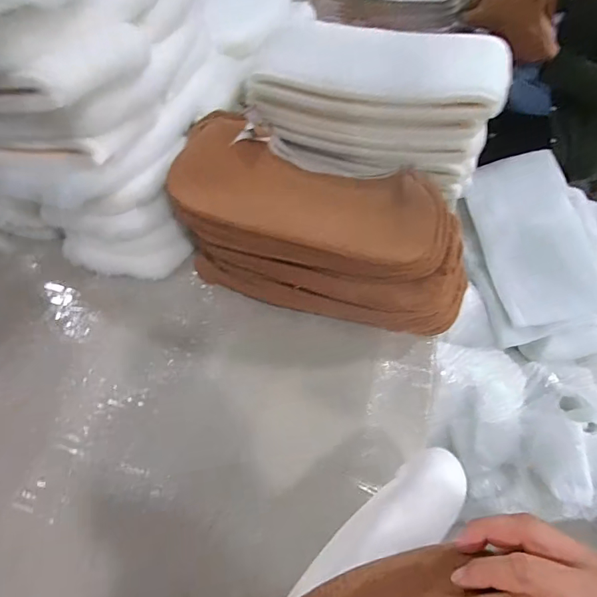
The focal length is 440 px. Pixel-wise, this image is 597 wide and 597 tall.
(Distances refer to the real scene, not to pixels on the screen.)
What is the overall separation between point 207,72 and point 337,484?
0.75m

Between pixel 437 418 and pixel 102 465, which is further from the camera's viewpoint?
pixel 437 418

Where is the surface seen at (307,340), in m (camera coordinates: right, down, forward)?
(0.016, 0.074, 0.782)

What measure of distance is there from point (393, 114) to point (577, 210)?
0.77m

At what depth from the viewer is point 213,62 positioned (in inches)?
32.78

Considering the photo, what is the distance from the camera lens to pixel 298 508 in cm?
62.6

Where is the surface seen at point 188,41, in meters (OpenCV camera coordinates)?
(-0.189, -0.442, 0.757)

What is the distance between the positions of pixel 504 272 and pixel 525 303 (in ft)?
0.34

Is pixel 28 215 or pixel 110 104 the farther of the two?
pixel 28 215

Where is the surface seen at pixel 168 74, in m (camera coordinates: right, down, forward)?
(-0.217, -0.375, 0.736)

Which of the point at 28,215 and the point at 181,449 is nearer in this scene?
the point at 181,449

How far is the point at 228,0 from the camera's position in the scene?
1.11 metres

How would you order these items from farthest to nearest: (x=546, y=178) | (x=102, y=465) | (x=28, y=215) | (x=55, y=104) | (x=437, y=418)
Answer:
(x=546, y=178) > (x=437, y=418) > (x=28, y=215) > (x=102, y=465) > (x=55, y=104)

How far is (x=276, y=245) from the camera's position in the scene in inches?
28.14

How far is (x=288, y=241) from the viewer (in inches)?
27.83

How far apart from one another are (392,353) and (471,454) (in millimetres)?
504

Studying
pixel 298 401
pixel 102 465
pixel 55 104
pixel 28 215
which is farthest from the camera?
pixel 28 215

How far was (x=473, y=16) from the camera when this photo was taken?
1.32m

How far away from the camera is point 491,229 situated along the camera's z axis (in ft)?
4.23

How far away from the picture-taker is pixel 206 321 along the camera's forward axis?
812 mm

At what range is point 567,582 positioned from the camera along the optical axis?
10.62 inches

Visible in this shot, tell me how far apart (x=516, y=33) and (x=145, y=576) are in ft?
4.97

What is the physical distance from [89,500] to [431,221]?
650 millimetres
